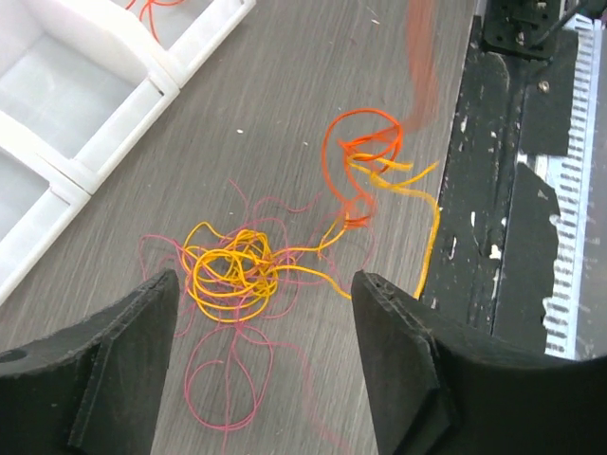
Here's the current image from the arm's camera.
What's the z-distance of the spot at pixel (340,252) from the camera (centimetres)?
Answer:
Looks like 35.3 cm.
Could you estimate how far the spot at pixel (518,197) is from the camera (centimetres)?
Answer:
It's 37.4 cm away.
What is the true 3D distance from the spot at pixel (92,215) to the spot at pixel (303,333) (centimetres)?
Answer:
Looks like 20.9 cm.
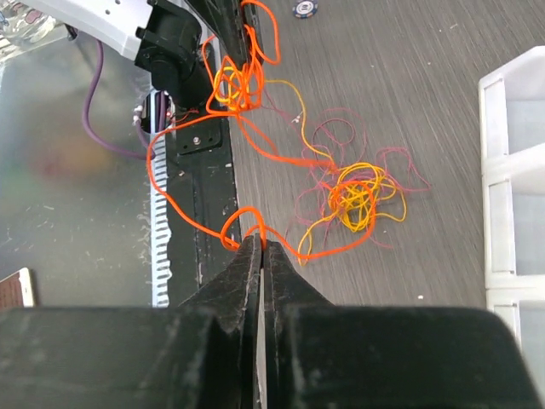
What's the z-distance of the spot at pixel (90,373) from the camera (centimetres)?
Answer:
Looks like 3.0 cm.
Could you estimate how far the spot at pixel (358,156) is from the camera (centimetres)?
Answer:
It's 46.8 cm away.
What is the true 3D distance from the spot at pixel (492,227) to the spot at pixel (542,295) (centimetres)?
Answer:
Looks like 8.0 cm.
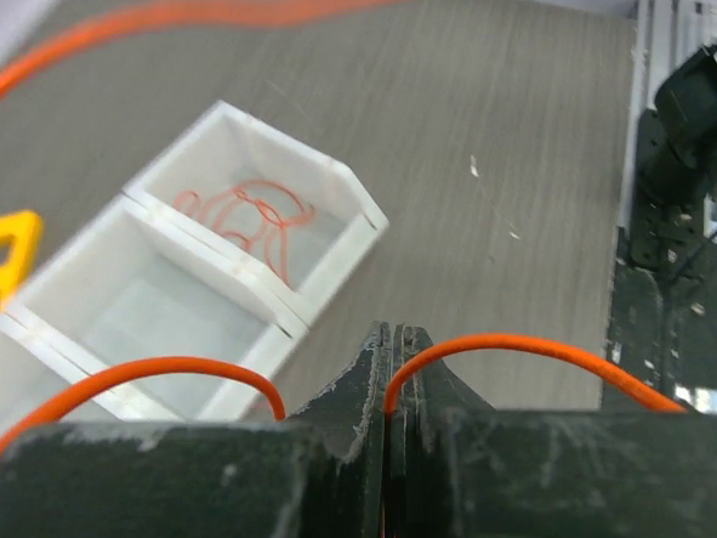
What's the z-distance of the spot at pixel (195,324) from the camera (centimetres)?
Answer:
Looks like 47.0 cm.
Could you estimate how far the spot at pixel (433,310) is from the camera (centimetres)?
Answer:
It's 46.5 cm away.
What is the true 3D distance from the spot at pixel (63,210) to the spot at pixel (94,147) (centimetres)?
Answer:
Looks like 7.9 cm.
